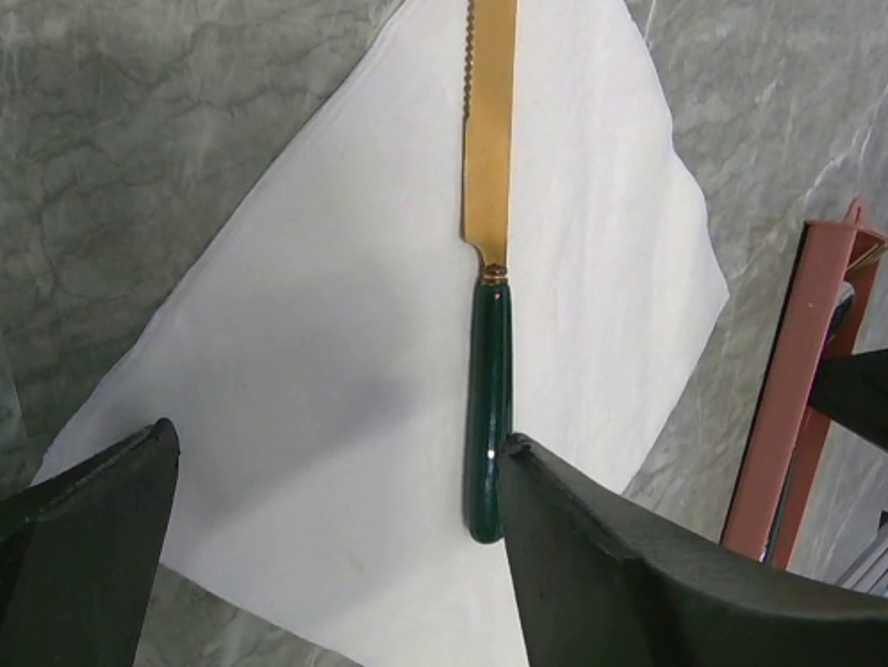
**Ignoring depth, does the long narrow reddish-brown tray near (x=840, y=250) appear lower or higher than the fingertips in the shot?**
Higher.

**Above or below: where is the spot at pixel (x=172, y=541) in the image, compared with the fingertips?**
Below.

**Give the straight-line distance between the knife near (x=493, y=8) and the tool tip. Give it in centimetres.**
Roughly 11.9cm.

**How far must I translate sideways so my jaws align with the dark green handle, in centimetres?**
4.3cm to the right.

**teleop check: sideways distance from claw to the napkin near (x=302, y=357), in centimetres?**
0.9cm to the left.

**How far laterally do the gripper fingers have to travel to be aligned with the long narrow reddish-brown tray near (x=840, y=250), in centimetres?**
22.8cm to the right.

